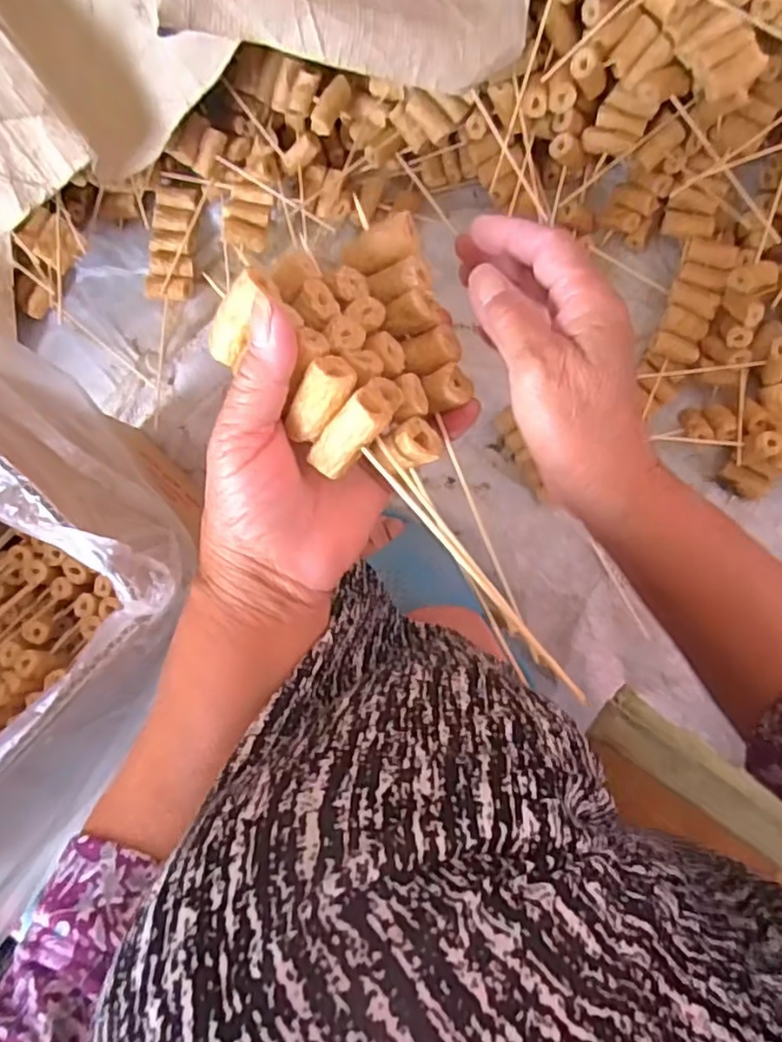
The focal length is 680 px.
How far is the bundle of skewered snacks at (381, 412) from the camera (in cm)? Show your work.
Edges: (397, 212), (580, 703)
Physical span ≈ 22.5 cm
Apparent span = √((580 − 397)² + (703 − 212)²) = 524 px
Distance = focal length × physical span ÷ apparent span = 680 × 22.5 ÷ 524 = 29.2 cm
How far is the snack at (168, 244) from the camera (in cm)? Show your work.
Edges: (176, 187), (169, 301)
Physical span ≈ 10.3 cm
Apparent span = √((176 − 169)² + (301 − 187)²) = 114 px
Distance = focal length × physical span ÷ apparent span = 680 × 10.3 ÷ 114 = 61.4 cm
